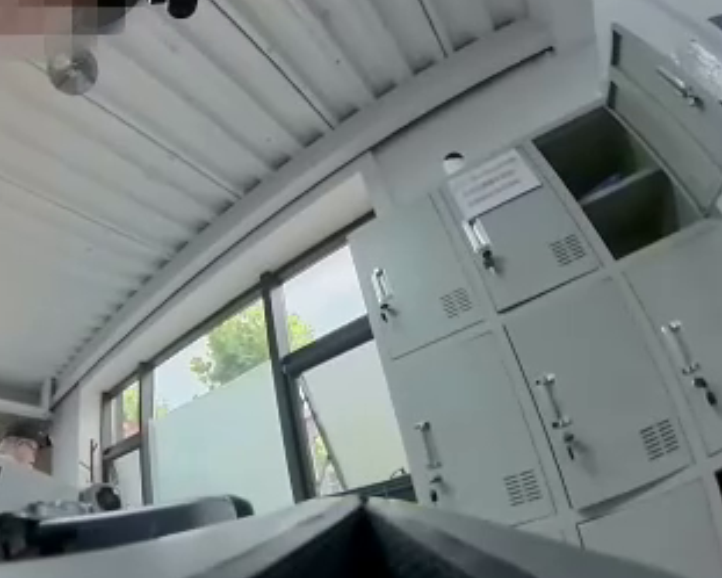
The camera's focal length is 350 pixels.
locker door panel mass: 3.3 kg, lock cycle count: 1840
1. What's the distance to the lockers at [576, 367] from the camera position? A rough figure will do.
0.6 m.
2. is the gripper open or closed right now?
I can't tell, since no fingers or jaws are clearly visible in this view.
3. Quick check: how far is the spot at [374, 351] from the lockers at [576, 367]? A rough figure will do.
1.2 m.
4. Depth of the spot at [514, 244] from the viewer? A rough figure will do.
0.8 m.
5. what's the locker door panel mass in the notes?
The locker door panel mass is given as 3.3 kg.
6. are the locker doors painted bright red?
No, they're a pale grey.
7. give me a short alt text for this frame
Tilted low-angle view of a room with grey metal lockers beside a window under a white ribbed ceiling.
